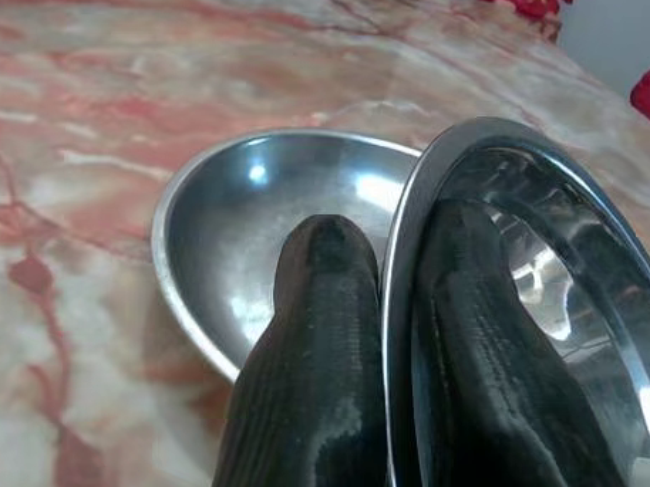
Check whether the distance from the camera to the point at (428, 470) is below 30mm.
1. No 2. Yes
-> 1.
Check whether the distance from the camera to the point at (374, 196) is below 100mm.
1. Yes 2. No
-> 2.
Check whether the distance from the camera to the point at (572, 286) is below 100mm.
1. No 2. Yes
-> 1.
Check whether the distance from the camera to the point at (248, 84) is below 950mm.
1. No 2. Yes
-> 2.
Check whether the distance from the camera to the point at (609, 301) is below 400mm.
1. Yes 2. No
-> 1.
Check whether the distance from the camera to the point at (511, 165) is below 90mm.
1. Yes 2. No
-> 2.
